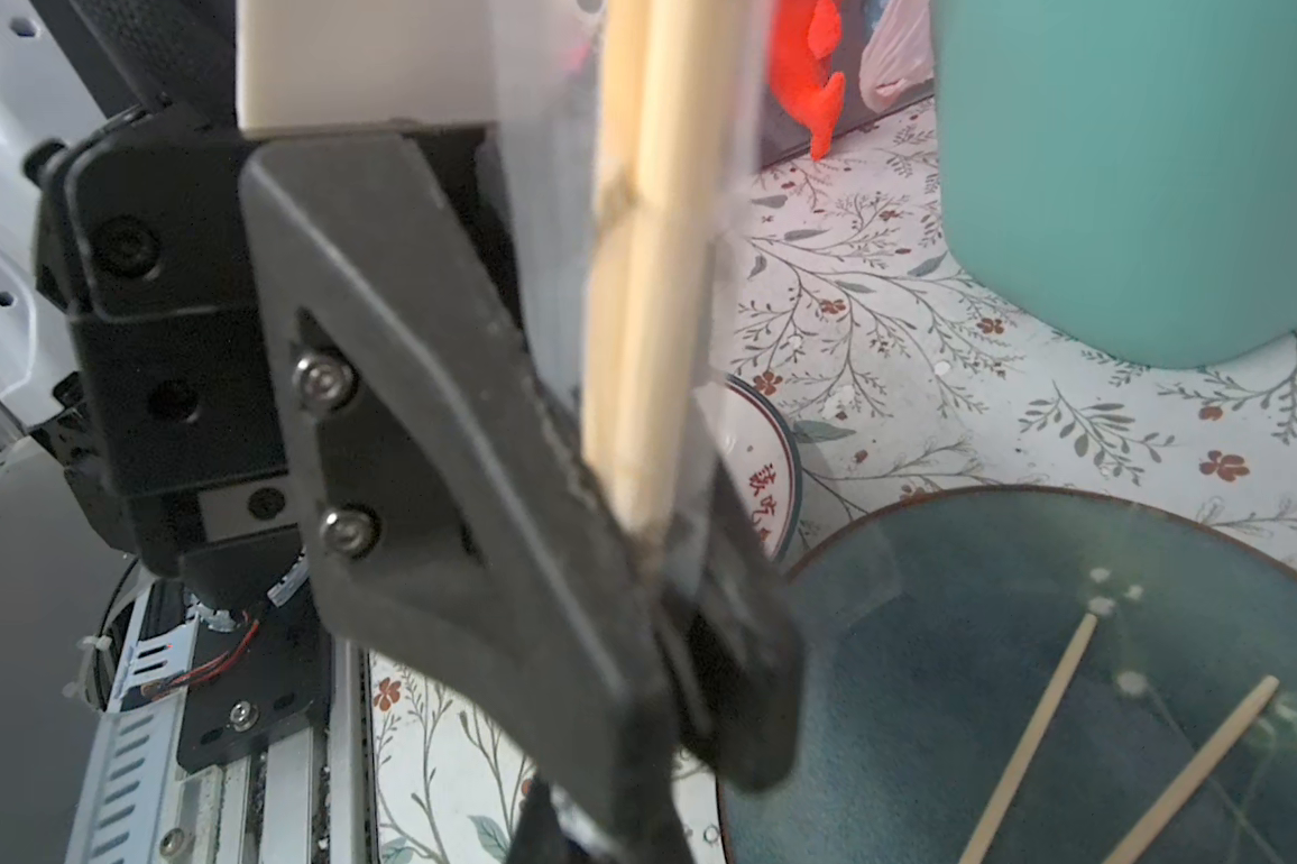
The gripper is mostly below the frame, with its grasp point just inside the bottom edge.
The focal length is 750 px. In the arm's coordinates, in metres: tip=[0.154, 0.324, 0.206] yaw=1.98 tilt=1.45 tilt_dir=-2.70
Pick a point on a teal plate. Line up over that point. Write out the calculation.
Teal plate: pixel (1174, 845)
Going straight down, the gripper lands at: (604, 814)
Offset right in the image ≈ 0.126 m
Offset up in the image ≈ 0.065 m (measured parallel to the ground, though from here the point appears below the landing spot)
Image right, in the arm's axes = (cos(yaw), sin(yaw)) = (cos(1.98), sin(1.98)) = (-0.398, 0.917)
Image up, in the arm's axes = (-sin(yaw), cos(yaw)) = (-0.917, -0.398)
Move = offset right * image right + offset up * image up = 0.126 * (-0.398, 0.917) + 0.065 * (-0.917, -0.398) = (-0.110, 0.090) m
New position = tip + move = (0.154, 0.324) + (-0.110, 0.090) = (0.044, 0.414) m
Distance to move = sqrt((-0.110)^2 + 0.090^2) = 0.142 m
Already lined up (within 0.02 m)? 0.142 >= 0.02, so no
